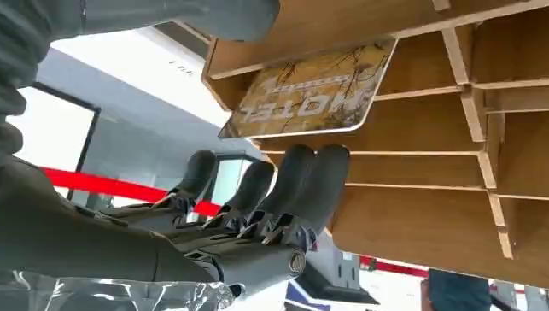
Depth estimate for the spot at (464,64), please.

Maybe 10.9 cm.

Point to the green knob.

I can't spot any green knob.

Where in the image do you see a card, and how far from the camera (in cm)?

(311,99), 11.3 cm

